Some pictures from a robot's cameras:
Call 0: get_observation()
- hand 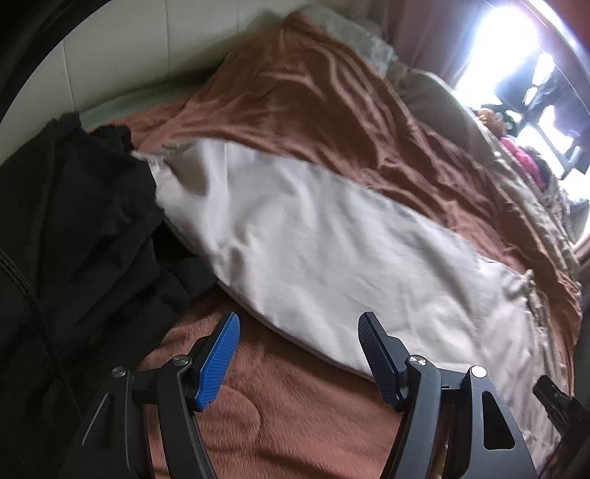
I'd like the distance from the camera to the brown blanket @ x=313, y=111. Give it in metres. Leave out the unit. 0.339
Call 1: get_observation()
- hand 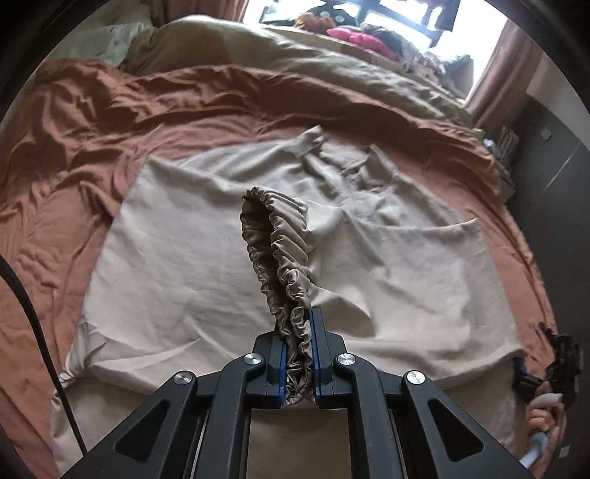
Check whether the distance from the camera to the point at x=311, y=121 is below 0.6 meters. Yes
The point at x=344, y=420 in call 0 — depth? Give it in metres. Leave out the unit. 0.128
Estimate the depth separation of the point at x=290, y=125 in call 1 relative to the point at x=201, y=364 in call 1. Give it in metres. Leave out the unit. 0.250
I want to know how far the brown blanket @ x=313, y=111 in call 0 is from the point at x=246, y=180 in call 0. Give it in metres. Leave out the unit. 0.223
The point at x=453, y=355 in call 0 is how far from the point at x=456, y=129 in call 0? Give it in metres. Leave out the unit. 0.750
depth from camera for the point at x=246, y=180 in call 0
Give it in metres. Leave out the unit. 0.226
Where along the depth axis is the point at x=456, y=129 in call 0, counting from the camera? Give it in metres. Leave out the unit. 0.545
